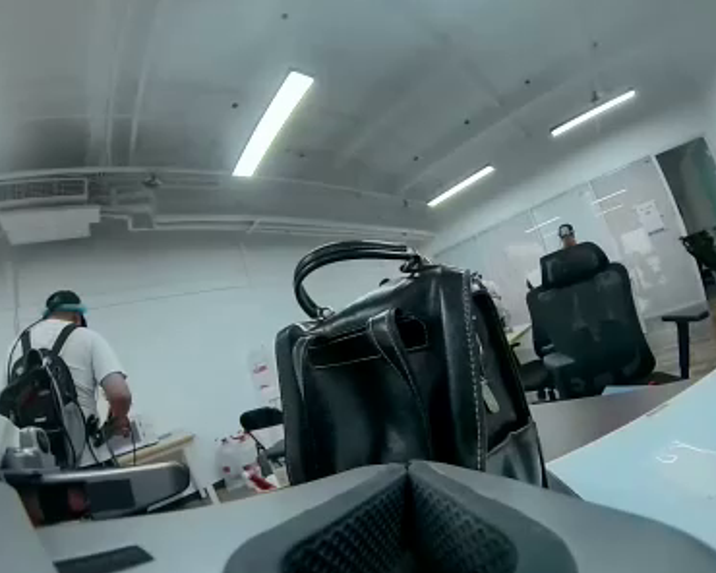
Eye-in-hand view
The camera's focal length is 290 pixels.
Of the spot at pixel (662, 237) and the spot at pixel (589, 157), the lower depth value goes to the spot at pixel (662, 237).
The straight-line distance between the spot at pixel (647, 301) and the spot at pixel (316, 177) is 5.67 metres.
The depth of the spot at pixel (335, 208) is 4.88 metres.
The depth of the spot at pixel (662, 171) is 2.95 metres.
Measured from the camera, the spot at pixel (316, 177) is 4.65 metres away.
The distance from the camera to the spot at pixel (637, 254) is 3.34 metres.
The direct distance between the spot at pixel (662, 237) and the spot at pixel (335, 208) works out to 5.32 metres.
